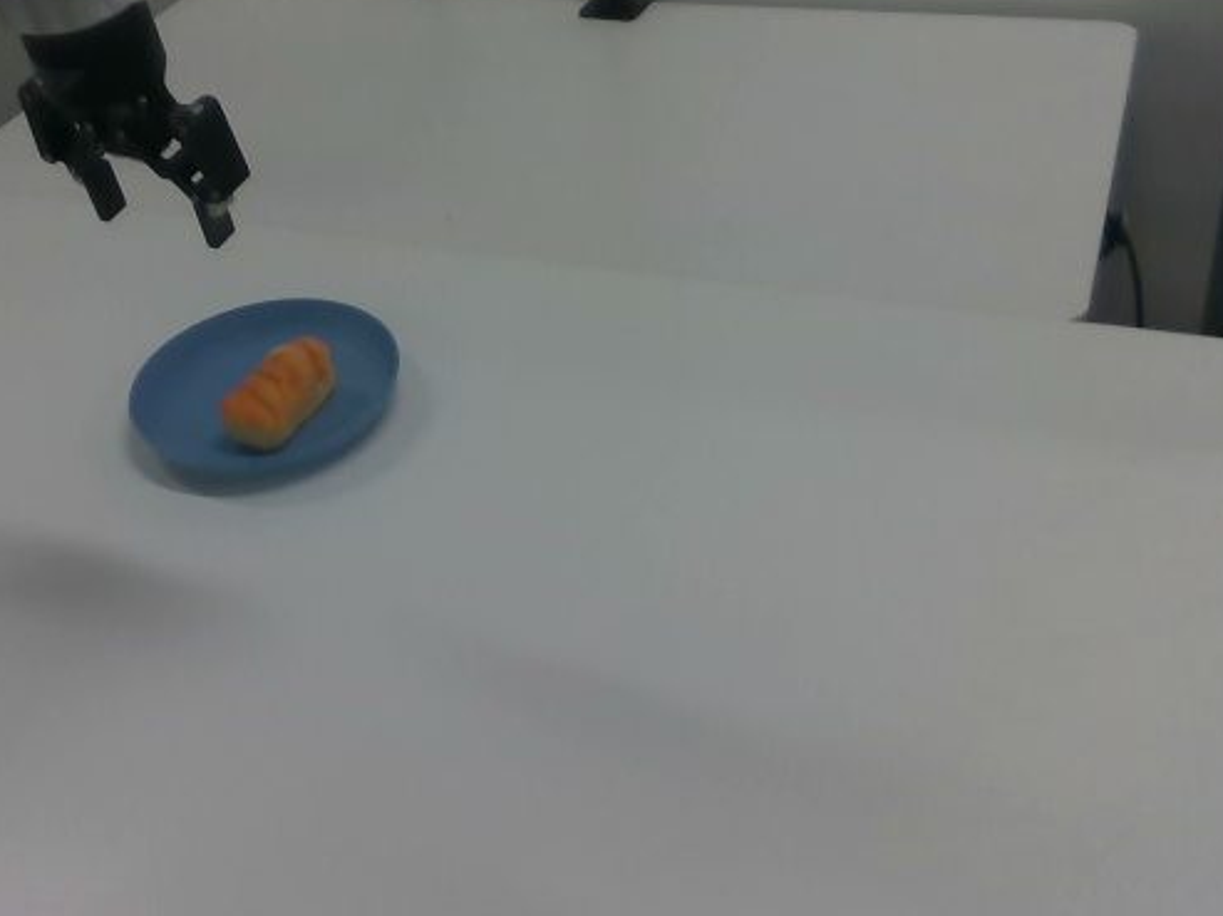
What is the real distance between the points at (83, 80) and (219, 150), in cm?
8.8
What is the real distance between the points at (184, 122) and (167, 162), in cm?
4.3
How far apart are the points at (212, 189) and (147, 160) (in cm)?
4.4
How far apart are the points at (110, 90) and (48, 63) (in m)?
0.037
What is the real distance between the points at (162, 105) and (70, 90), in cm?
5.6
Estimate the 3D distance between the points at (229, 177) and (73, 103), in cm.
10.0
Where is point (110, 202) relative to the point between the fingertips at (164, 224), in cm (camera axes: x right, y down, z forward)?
-3.9, -1.6, 1.4
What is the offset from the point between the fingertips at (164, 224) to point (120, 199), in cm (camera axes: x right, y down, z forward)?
-3.4, -1.8, 2.2
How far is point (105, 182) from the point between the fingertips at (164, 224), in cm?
4.9
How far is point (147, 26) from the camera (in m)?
0.869
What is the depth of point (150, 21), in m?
0.874
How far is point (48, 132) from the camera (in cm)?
94.9
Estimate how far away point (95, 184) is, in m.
0.972
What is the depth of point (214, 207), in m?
0.922
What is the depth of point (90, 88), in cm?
86.0
